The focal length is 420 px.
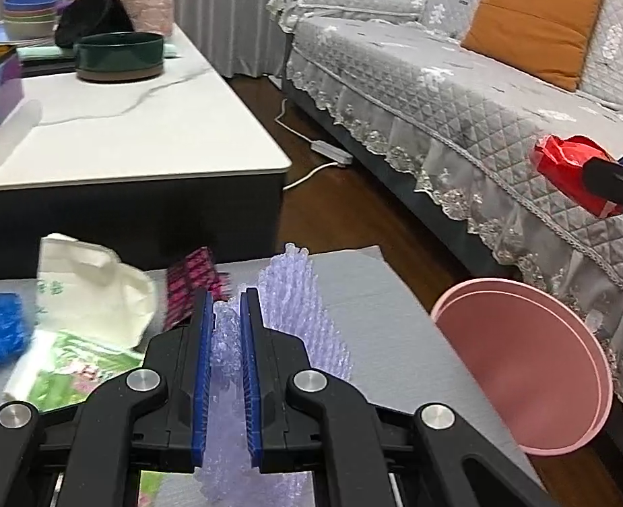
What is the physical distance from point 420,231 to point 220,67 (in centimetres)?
151.9

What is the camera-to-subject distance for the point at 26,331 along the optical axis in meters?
0.250

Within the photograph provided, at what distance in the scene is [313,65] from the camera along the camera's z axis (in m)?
1.400

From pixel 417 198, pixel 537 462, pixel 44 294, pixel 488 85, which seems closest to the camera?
pixel 44 294

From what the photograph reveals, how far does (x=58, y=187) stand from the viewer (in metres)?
0.279

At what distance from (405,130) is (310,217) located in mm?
326

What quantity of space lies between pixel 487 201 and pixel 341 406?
0.789 meters

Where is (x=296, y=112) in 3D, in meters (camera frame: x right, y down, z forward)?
(-0.055, -0.594, 1.690)

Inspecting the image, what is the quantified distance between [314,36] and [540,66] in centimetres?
81.8

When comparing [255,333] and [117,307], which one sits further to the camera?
[117,307]

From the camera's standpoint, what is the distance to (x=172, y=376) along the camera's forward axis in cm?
8.3

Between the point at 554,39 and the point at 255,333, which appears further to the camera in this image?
the point at 554,39

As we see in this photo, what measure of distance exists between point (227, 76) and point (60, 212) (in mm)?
1990

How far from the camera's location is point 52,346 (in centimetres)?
23.5

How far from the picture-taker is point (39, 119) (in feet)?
1.192

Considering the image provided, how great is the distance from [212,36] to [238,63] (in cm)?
21.3

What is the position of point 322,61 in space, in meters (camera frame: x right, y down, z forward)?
(0.058, -0.653, 1.327)

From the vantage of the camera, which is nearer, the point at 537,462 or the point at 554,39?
the point at 537,462

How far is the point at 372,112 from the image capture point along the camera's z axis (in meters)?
1.107

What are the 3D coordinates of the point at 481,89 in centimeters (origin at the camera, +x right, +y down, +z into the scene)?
(37.3, -32.4, 77.5)

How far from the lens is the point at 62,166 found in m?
0.295

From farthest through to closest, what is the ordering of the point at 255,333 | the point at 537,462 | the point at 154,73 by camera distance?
the point at 154,73, the point at 537,462, the point at 255,333

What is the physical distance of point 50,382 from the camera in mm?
222
